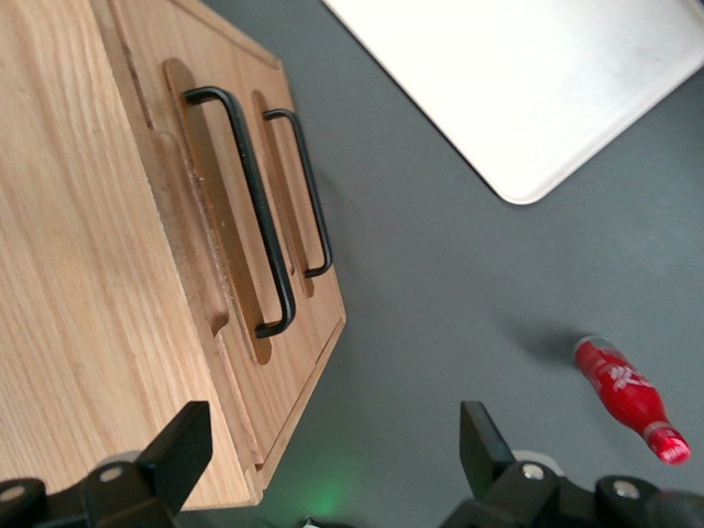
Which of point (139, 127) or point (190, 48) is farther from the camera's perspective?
point (190, 48)

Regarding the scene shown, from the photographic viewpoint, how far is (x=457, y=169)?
1.701ft

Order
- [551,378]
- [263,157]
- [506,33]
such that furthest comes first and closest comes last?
[551,378] → [506,33] → [263,157]

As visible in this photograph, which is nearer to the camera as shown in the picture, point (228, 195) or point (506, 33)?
point (228, 195)

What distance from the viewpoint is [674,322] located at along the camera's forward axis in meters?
0.521

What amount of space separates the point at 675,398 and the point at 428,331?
32.8 centimetres

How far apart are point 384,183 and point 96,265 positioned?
0.366 metres

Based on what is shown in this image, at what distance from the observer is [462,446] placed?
5.13 inches

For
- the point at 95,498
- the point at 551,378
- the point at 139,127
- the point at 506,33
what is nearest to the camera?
the point at 95,498

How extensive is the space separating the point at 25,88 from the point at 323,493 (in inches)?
25.38

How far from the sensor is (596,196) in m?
0.501

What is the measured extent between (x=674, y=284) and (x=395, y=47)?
0.441 metres

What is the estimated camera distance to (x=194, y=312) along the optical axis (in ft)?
0.772

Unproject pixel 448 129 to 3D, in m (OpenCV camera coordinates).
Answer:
(0.109, -0.162, 0.507)

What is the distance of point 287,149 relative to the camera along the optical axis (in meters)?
0.450

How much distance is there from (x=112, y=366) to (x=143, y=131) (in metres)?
0.137

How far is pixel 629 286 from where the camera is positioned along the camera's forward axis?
0.519 m

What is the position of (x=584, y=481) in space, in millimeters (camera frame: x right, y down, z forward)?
(319, 304, 589)

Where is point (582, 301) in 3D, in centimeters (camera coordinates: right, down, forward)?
(28.5, 4.7, 53.2)

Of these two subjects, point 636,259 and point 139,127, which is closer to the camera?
point 139,127

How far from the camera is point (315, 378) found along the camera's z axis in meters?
0.414

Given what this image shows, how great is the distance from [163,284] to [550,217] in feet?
1.474

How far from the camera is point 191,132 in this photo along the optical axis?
26.4 cm
